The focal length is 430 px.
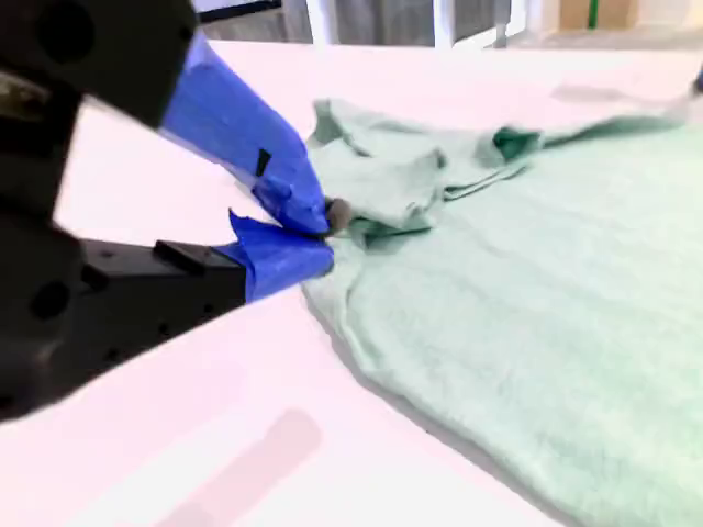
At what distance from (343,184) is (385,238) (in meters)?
0.050

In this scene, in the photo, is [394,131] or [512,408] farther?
[394,131]

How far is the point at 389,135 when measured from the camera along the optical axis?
26.2 cm

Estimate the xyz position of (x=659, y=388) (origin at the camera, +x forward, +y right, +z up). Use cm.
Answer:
(10.7, 7.6, -3.0)

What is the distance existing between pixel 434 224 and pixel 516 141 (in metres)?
0.080

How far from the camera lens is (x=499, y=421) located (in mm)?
106

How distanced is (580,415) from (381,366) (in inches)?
2.04

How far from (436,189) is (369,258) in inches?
2.10

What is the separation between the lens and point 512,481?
0.314 ft

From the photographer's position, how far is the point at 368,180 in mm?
215

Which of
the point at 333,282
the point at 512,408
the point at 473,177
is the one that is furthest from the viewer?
the point at 473,177

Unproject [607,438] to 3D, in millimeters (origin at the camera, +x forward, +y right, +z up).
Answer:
(98, 58, -39)

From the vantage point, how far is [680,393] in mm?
105

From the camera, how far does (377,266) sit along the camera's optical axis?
164 mm

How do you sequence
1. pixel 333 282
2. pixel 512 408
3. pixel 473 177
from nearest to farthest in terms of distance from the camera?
pixel 512 408 → pixel 333 282 → pixel 473 177

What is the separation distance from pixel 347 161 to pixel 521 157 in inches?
3.60

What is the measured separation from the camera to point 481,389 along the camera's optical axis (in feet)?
0.374

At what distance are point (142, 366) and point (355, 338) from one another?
69 millimetres

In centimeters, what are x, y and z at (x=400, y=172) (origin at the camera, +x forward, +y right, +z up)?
(21.5, 2.3, 4.8)

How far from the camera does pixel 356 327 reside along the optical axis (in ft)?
0.454

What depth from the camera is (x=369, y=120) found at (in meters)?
0.275

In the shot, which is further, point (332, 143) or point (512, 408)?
point (332, 143)

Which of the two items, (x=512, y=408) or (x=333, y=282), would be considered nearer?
(x=512, y=408)
